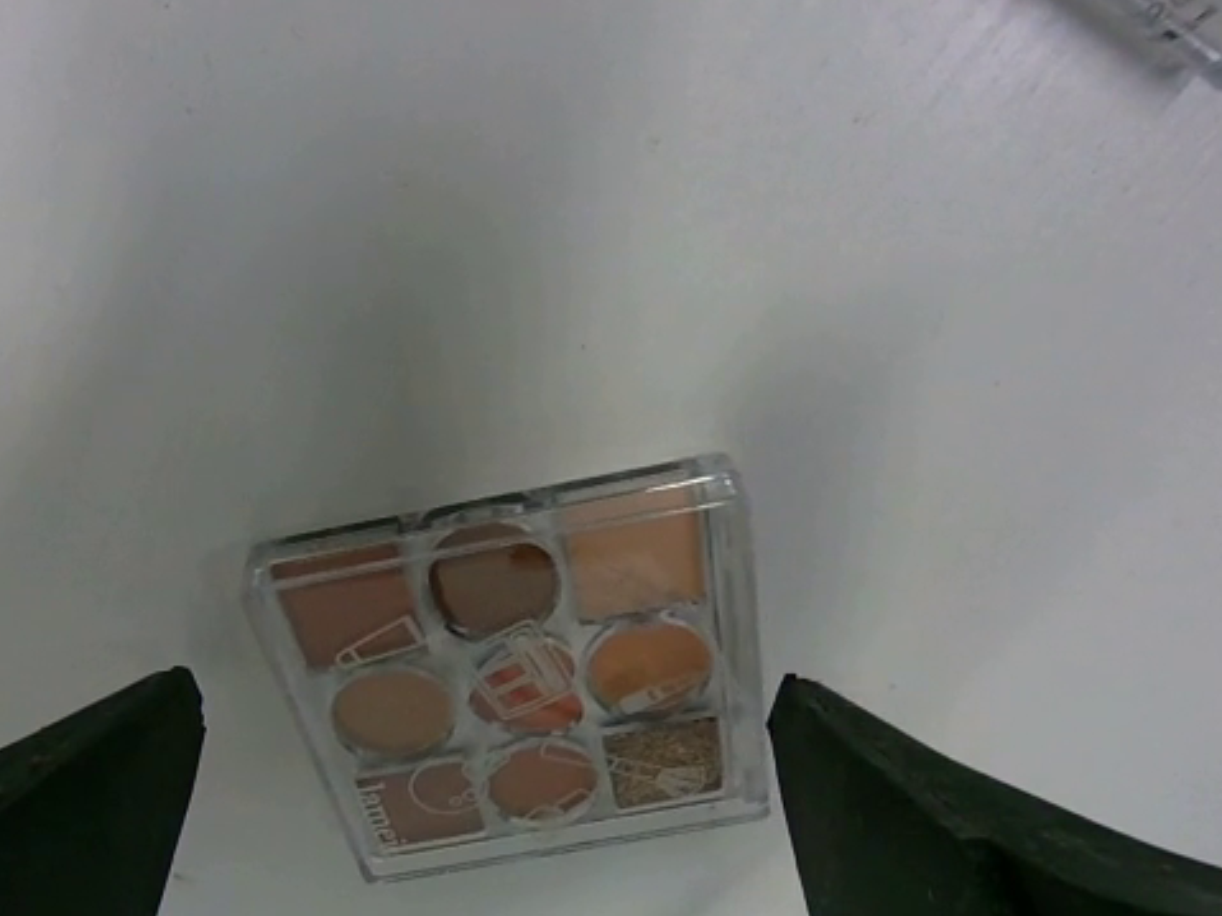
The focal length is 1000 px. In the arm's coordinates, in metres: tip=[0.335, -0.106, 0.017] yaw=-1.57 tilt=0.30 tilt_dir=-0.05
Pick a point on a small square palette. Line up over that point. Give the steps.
Small square palette: at (508, 664)
Where the gripper would land: (485, 671)
Gap right in the image ~ 0.004 m
Gap up in the image ~ 0.001 m
Image right, in the arm's axes = (cos(yaw), sin(yaw)) = (cos(-1.57), sin(-1.57)) = (0.001, -1.000)
Image up, in the arm's axes = (-sin(yaw), cos(yaw)) = (1.000, 0.001)
Move = gap right * image right + gap up * image up = 0.004 * (0.001, -1.000) + 0.001 * (1.000, 0.001) = (0.001, -0.004) m
Target = tip + move = (0.335, -0.106) + (0.001, -0.004) = (0.336, -0.110) m
Distance to move = sqrt(0.001**2 + (-0.004)**2) = 0.004 m
Lined up before the move (within 0.02 m)? 0.004 < 0.02, so yes
